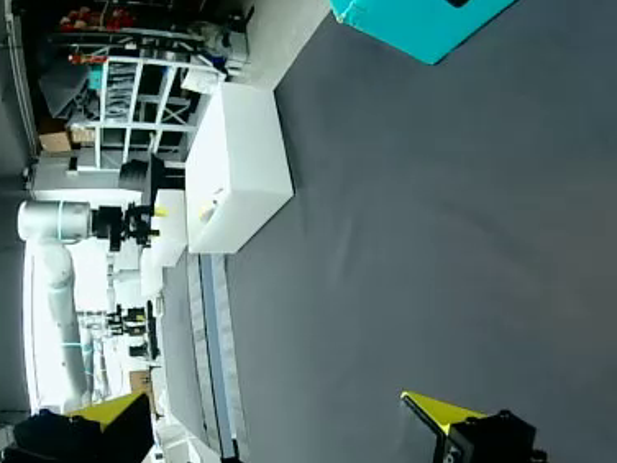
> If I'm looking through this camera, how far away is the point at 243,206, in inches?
Around 28.4 inches
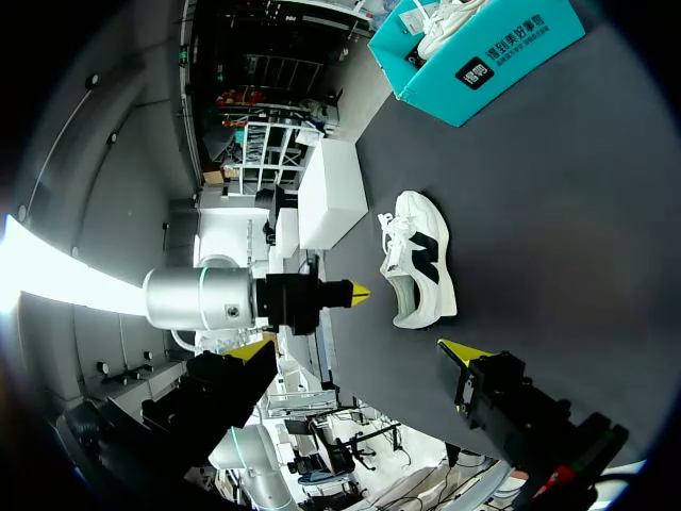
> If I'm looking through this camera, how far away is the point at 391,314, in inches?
Around 23.8 inches
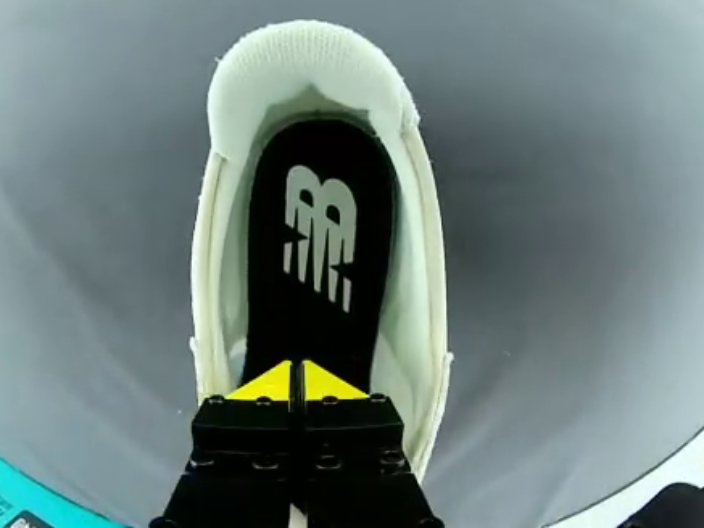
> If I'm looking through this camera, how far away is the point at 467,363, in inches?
Around 7.5 inches
